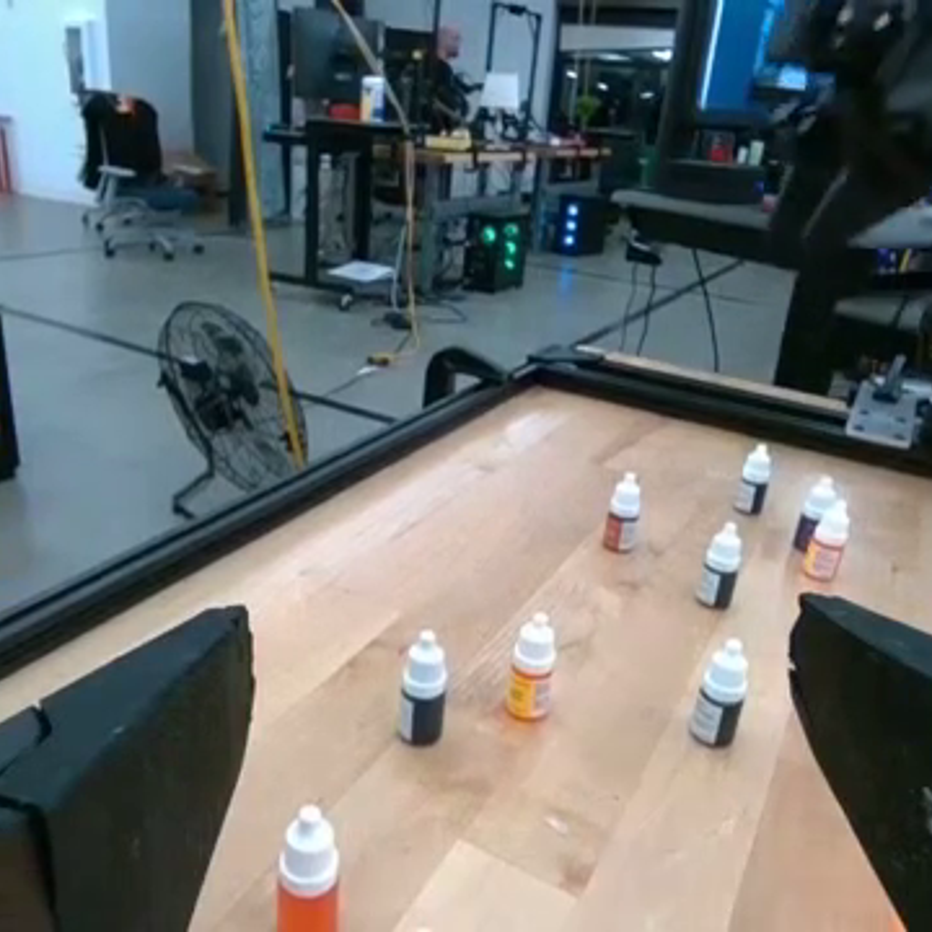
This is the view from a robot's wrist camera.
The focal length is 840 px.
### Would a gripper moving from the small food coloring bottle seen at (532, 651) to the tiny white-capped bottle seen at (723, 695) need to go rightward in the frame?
Yes.

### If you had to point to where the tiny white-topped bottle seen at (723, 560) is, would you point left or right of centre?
Right.

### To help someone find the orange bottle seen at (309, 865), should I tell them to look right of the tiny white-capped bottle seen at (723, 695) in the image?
No.

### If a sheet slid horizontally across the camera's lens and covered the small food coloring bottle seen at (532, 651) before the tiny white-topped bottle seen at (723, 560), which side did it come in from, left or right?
Left.

